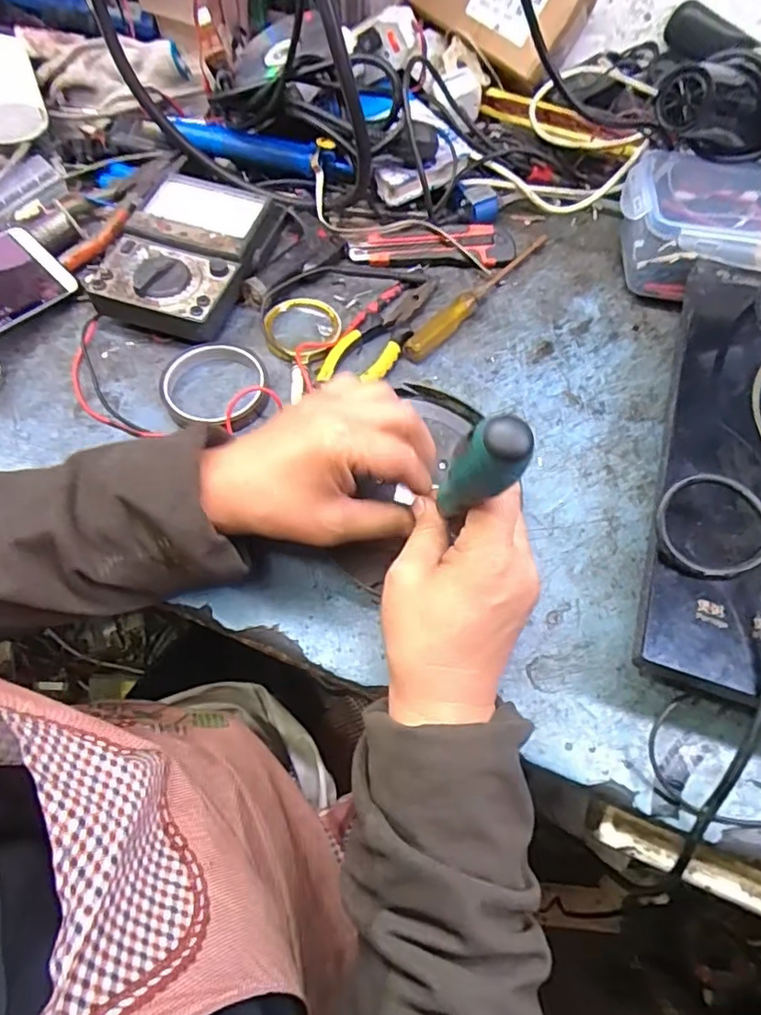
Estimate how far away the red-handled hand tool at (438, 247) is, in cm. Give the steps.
Edge pixels: (348, 246), (515, 246)
Actual size across the view ≈ 16.3 cm
Apparent size = 515 - 348 = 167 px
Focal length ≈ 590 px
Distance = focal length · actual size / apparent size = 590 · 16.3 / 167 = 57.6 cm
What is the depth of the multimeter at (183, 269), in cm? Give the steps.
Edge pixels: (226, 186), (135, 328)
Actual size across the view ≈ 15.6 cm
Apparent size = √((226 - 135)² + (328 - 186)²) = 169 px
Distance = focal length · actual size / apparent size = 590 · 15.6 / 169 = 54.5 cm
